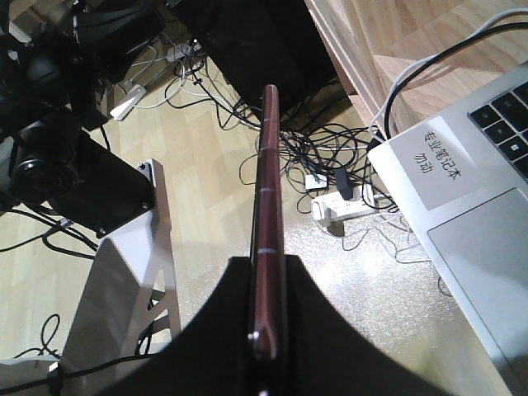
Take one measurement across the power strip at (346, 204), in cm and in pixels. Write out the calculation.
True size ~ 19.5 cm
Edge pixels: (312, 214), (373, 197)
Size in pixels = sqrt((373 - 312)**2 + (214 - 197)**2) = 63 px
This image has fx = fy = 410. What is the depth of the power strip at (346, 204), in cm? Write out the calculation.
Depth = focal length * true size / size in pixels = 410 * 19.5 / 63 = 126.9 cm
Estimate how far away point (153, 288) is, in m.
0.485
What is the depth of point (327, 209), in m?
1.267
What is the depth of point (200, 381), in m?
0.061
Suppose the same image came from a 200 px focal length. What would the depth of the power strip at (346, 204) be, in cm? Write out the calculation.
Depth = focal length * true size / size in pixels = 200 * 19.5 / 63 = 61.9 cm
